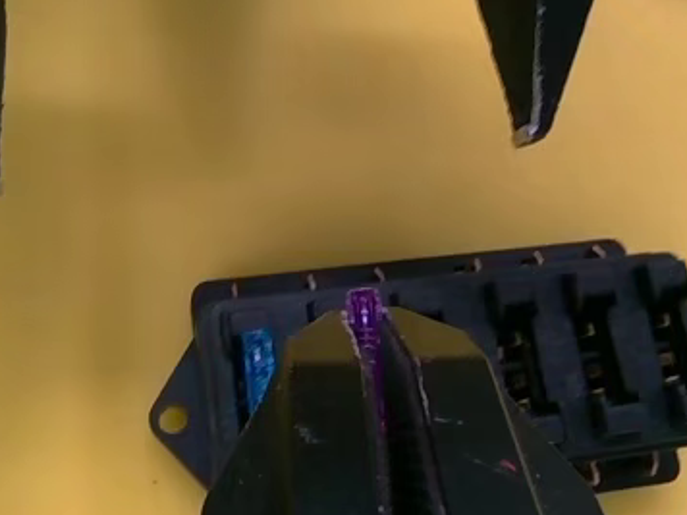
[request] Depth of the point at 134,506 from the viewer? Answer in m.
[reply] 0.136 metres.
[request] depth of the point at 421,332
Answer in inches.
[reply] It's 3.5 inches away.
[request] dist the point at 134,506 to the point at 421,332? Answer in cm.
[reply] Approximately 7.6 centimetres.
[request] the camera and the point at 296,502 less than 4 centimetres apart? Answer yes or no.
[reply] no
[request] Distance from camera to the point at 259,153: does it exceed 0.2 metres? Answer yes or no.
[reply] no
